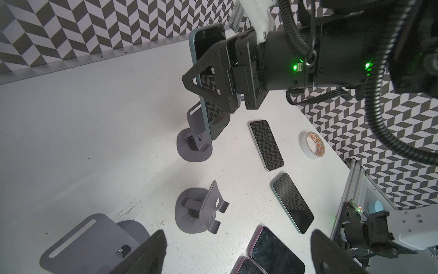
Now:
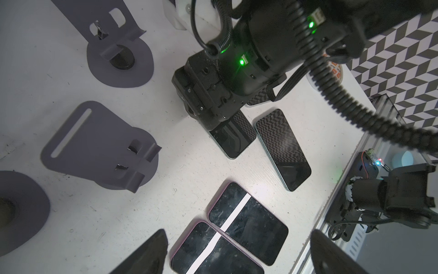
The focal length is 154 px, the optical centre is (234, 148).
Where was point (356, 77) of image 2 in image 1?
[332, 146]
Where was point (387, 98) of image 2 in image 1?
[356, 161]
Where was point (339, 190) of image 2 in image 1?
[335, 233]
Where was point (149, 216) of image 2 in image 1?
[212, 254]
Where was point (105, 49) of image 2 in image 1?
[201, 146]
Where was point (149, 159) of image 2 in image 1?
[222, 211]
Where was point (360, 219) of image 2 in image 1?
[354, 255]
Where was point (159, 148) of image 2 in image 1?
[227, 203]
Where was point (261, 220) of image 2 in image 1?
[285, 257]
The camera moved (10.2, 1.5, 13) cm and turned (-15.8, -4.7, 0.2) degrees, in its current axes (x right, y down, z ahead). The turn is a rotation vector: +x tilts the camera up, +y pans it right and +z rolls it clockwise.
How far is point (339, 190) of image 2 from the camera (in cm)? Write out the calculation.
In image 1: (335, 233)
Lens distortion: small, but non-square pixels can throw off triangulation
Depth by eye ≈ 34.0 cm
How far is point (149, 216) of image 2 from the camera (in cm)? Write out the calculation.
In image 1: (212, 254)
Lens distortion: small, but non-square pixels can throw off triangulation
Depth by eye ≈ 21.7 cm
